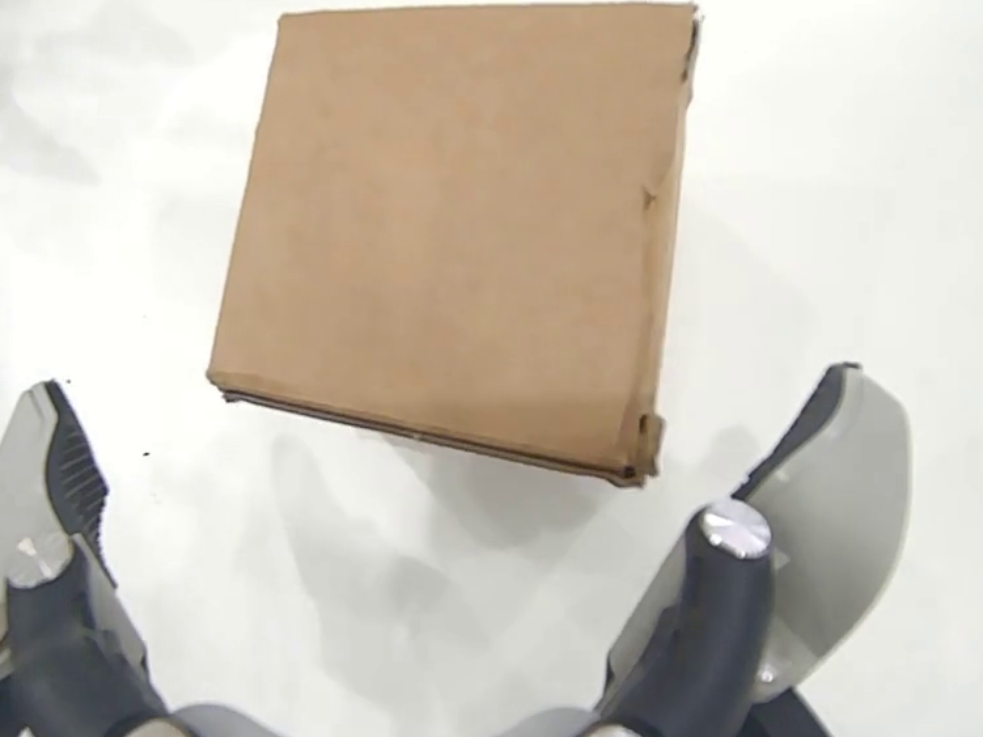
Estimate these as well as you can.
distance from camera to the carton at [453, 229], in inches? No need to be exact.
5 inches, roughly.
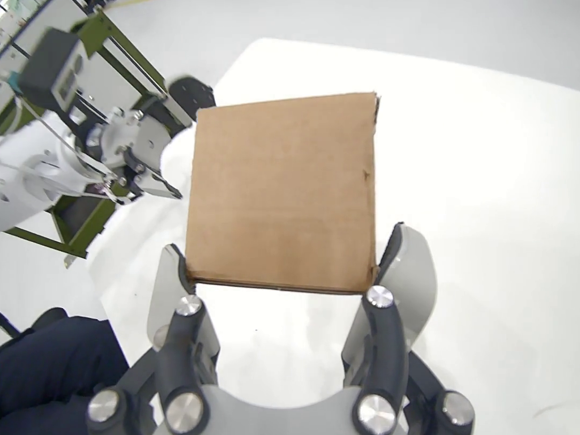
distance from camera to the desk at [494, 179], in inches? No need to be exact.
10 inches, roughly.
